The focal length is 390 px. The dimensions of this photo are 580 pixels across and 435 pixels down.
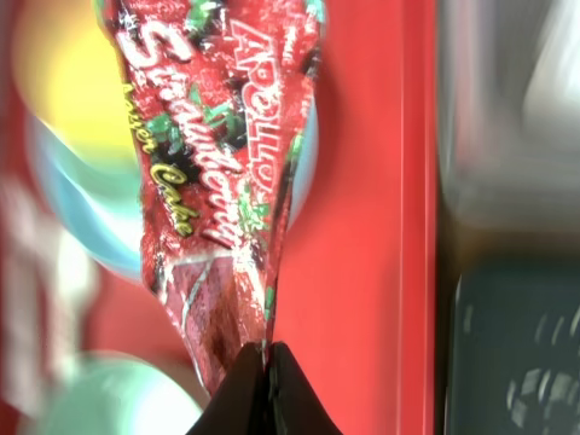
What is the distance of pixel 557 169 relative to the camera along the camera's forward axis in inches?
8.44

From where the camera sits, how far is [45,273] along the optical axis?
273mm

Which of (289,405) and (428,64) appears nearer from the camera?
(289,405)

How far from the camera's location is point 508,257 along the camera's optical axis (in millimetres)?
218

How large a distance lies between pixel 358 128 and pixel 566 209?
0.117 m

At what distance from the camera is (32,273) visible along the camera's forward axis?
0.274 m

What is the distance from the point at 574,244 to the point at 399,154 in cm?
10.1

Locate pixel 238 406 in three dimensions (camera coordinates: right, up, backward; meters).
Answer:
(-0.008, -0.030, -0.062)

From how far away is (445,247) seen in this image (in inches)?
8.80

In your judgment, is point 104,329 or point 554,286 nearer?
point 554,286

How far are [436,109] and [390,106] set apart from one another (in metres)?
0.026

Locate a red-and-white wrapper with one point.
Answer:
(214,181)

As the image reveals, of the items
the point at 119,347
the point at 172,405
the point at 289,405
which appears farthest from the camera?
the point at 119,347

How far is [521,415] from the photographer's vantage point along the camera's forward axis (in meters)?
0.210

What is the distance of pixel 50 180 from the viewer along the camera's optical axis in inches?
10.53

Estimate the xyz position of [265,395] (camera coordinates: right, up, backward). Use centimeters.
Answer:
(-0.5, -3.4, -7.5)

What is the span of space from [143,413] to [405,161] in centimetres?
23.0

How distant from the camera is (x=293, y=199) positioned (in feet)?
0.790
